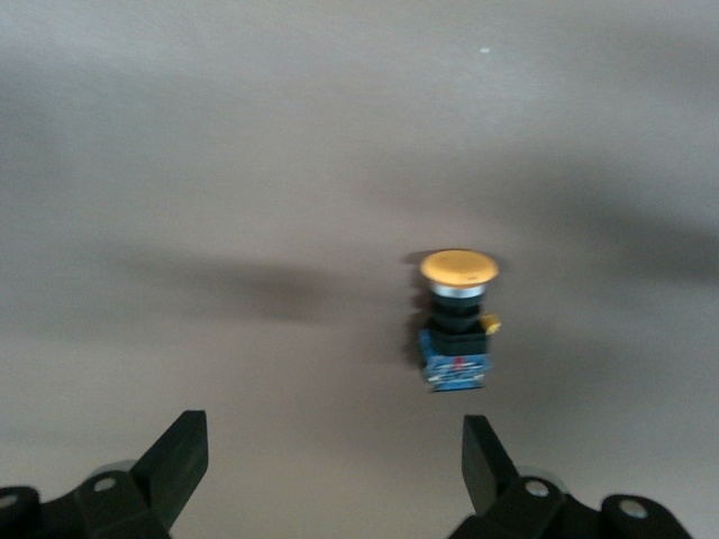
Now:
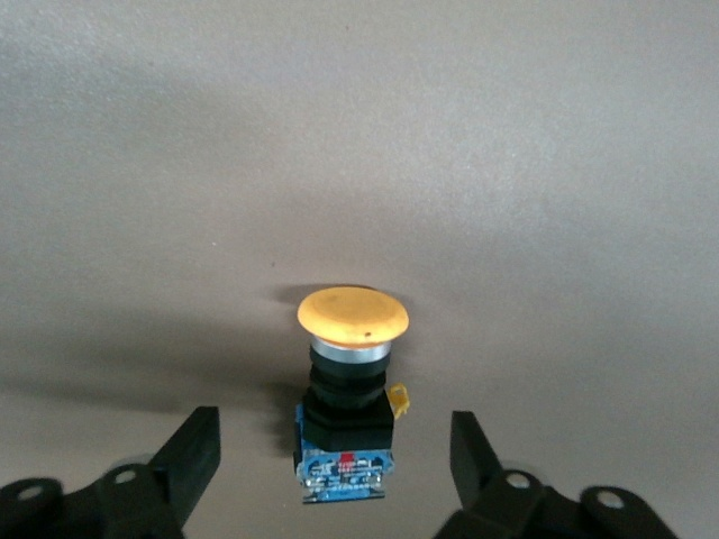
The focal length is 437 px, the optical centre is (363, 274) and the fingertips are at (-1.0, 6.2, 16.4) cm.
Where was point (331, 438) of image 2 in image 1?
[447, 347]
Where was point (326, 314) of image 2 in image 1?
[440, 268]
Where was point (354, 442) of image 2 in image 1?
[463, 350]
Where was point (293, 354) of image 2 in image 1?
[420, 293]
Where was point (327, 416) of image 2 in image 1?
[444, 333]
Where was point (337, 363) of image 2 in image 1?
[449, 298]
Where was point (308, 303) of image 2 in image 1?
[430, 262]
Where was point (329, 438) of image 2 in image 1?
[446, 347]
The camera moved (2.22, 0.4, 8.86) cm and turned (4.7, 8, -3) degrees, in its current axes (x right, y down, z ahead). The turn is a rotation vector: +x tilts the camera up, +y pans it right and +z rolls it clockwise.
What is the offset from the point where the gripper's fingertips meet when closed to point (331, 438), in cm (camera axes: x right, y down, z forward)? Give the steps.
In image 1: (447, 347)
Lens distortion: small
With the camera's turn undone = (447, 347) rotated by (-4.7, -8, 3) degrees = (381, 386)
Shift in y = 386 − 438 = -52 px
Pixels from centre = 386 − 274 = 112 px
Depth = (focal length × move down − pixels from centre × move ahead) / shift = (437 × 0.4 − 112 × 8.86) / (-52) = (174.8 − 992.32) / (-52) = -817.52 / (-52) = 15.7 cm
Right of the camera = (x − centre x) × depth / focal length = (331 − 363) × 15.7 / 437 = -1.1 cm
Down from the camera = (y − centre y) × depth / focal length = (438 − 274) × 15.7 / 437 = 5.9 cm
Offset = (right, down, depth) − fingertips = (-1.1, 5.9, 15.7) − (-1.0, 6.2, 16.4) = (-0.1, -0.3, -0.7) cm
Between the fingers? yes
